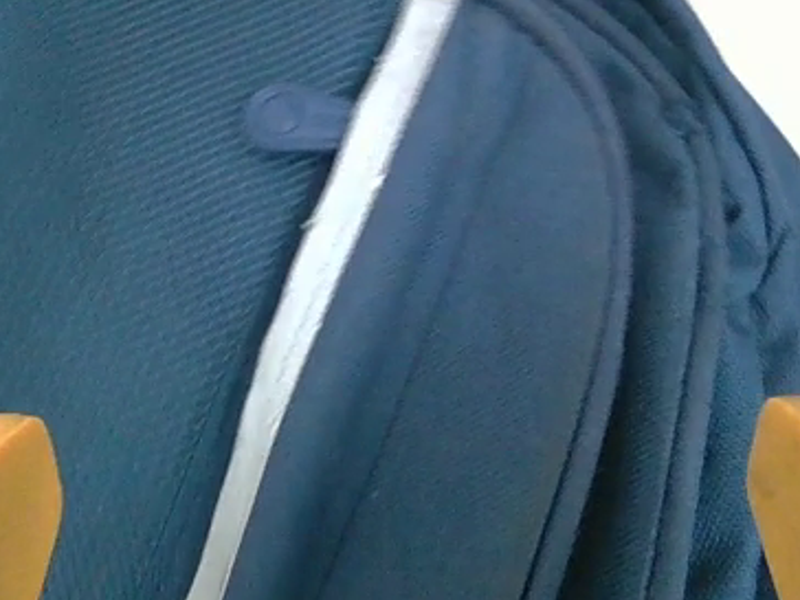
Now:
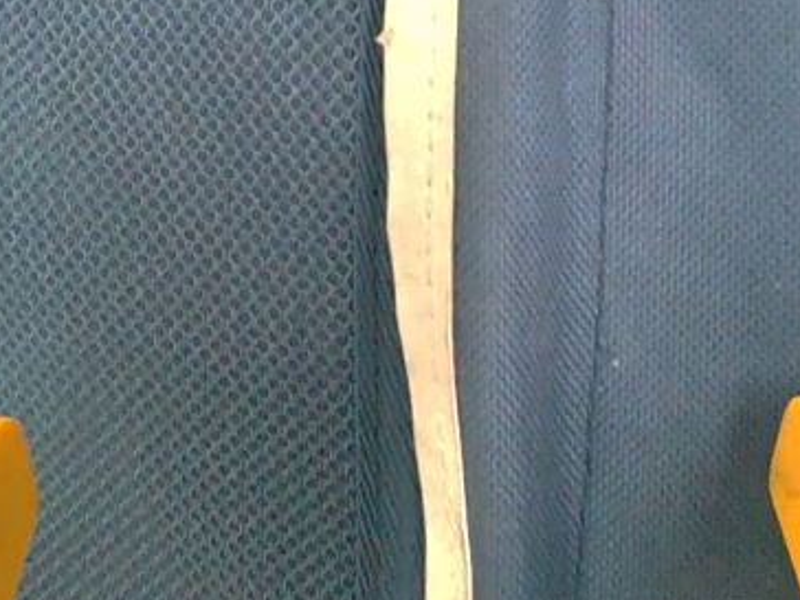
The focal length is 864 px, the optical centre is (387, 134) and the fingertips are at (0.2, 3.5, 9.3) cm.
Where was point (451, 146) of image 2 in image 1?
[324, 308]
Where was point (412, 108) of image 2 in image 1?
[308, 276]
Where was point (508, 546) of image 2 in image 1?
out of view
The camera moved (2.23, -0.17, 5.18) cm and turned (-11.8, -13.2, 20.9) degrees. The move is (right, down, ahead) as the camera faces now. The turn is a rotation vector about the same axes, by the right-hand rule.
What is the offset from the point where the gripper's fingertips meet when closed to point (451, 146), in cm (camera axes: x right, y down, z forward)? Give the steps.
In image 1: (324, 308)
Lens distortion: small
Corrected for the turn = (324, 308) rotated by (11.8, 13.2, -20.9) degrees = (554, 107)
Disparity in x = 554 − 451 = 103 px
Pixels from centre = 554 − 387 = 167 px
Depth = (focal length × move right − pixels from centre × move ahead) / disparity = (864 × 2.23 − 167 × 5.18) / 103 = (1926.72 − 865.06) / 103 = 1061.66 / 103 = 10.3 cm
Right of the camera = (x − centre x) × depth / focal length = (451 − 387) × 10.3 / 864 = 0.8 cm
Down from the camera = (y − centre y) × depth / focal length = (146 − 134) × 10.3 / 864 = 0.1 cm
Offset = (right, down, depth) − fingertips = (0.8, 0.1, 10.3) − (0.2, 3.5, 9.3) = (0.6, -3.4, 1.0) cm
Between the fingers? no
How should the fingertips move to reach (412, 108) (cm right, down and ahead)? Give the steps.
In image 1: (308, 276)
Lens distortion: small
Corrected for the turn = (308, 276) rotated by (11.8, 13.2, -20.9) degrees = (528, 83)
Disparity in x = 528 − 412 = 116 px
Pixels from centre = 528 − 387 = 141 px
Depth = (focal length × move right − pixels from centre × move ahead) / disparity = (864 × 2.23 − 141 × 5.18) / 116 = (1926.72 − 730.38) / 116 = 1196.34 / 116 = 10.3 cm
Right of the camera = (x − centre x) × depth / focal length = (412 − 387) × 10.3 / 864 = 0.3 cm
Down from the camera = (y − centre y) × depth / focal length = (108 − 134) × 10.3 / 864 = -0.3 cm
Offset = (right, down, depth) − fingertips = (0.3, -0.3, 10.3) − (0.2, 3.5, 9.3) = (0.1, -3.8, 1.0) cm
Between the fingers? no
